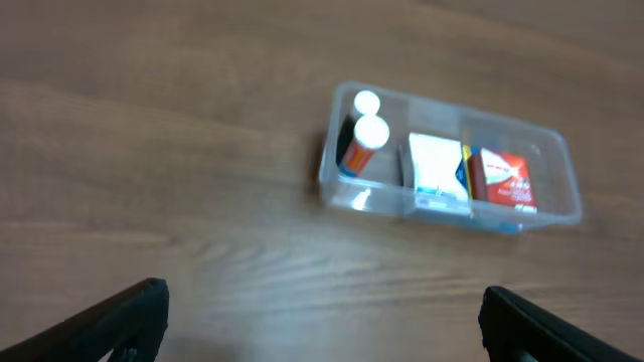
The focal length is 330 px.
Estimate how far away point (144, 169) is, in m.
0.392
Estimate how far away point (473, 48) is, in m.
0.629
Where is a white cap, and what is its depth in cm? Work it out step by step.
Location: (369, 131)
Edges: (354, 132), (388, 132)
Span in pixels = 388 − 354 = 34 px
Real span ≈ 3.4 cm
Depth = focal length × real span / span in pixels = 330 × 3.4 / 34 = 33.0 cm
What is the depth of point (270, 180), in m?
0.424
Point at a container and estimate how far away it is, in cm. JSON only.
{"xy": [372, 192], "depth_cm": 36.4}
